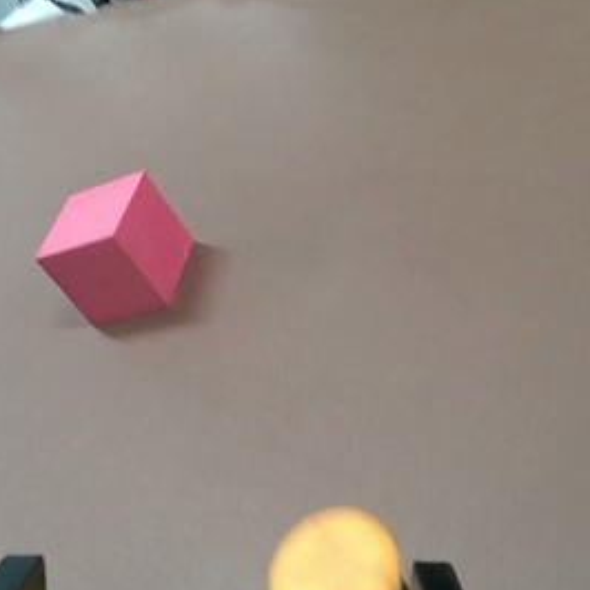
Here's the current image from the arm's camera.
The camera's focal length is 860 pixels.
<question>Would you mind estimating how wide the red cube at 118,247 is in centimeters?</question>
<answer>8.0</answer>
